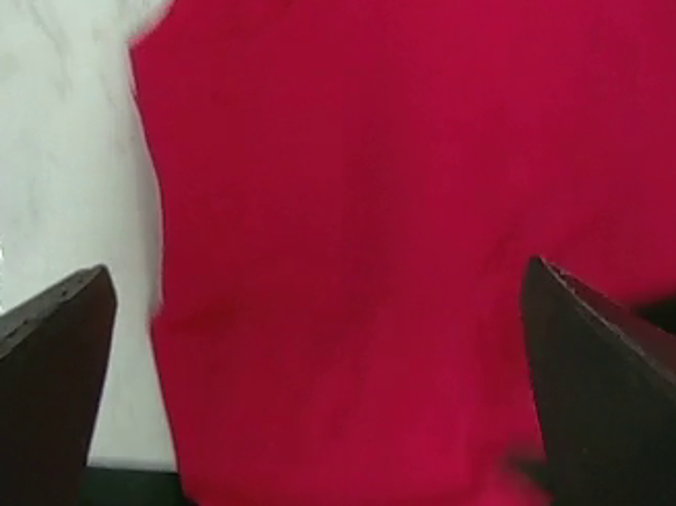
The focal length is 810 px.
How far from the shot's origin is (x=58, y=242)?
0.38 m

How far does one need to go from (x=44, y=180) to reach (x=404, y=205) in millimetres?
181

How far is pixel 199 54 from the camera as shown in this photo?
1.294 feet

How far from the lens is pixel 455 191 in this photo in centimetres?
43.7

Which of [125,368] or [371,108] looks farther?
[371,108]

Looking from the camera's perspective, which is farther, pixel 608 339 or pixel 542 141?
pixel 542 141

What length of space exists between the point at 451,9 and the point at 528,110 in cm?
7.1

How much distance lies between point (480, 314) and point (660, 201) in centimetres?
13.5

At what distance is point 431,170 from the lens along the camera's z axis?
1.419 feet

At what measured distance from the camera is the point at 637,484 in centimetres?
9.6

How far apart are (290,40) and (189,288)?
13.6 cm

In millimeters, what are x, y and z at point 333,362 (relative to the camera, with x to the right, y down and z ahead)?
(-2, 54, 414)

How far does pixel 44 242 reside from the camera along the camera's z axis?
377 mm

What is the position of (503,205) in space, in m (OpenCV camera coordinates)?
(0.090, -0.026, 0.445)

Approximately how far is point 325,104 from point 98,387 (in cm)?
29.5

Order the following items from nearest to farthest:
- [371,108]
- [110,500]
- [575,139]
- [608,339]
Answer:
[608,339] → [110,500] → [371,108] → [575,139]

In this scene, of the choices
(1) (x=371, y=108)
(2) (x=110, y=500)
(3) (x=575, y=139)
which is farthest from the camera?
(3) (x=575, y=139)

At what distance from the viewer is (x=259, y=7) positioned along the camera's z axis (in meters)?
0.41

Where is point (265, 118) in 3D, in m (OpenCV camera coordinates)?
(-0.037, -0.068, 0.404)

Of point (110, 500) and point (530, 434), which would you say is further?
point (530, 434)

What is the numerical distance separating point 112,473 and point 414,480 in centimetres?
14.9

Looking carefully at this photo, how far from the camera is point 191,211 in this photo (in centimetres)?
39.4

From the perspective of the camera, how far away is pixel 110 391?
386mm
